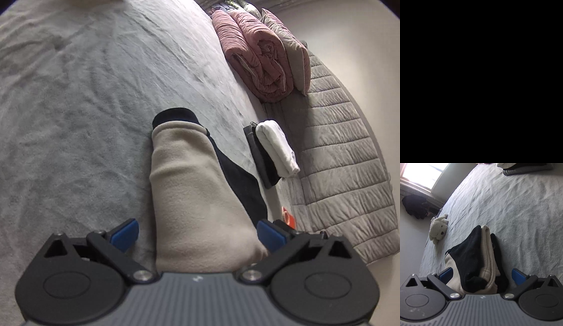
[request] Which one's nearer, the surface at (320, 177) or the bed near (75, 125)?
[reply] The bed near (75, 125)
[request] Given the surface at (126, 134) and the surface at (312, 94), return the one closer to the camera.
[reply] The surface at (126, 134)
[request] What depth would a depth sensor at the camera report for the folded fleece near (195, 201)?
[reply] Approx. 15.8cm
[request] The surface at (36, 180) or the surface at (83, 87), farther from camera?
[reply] The surface at (83, 87)
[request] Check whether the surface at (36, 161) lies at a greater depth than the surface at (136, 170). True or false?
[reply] False
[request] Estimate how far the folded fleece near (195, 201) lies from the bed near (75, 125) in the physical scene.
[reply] Approx. 11.9cm
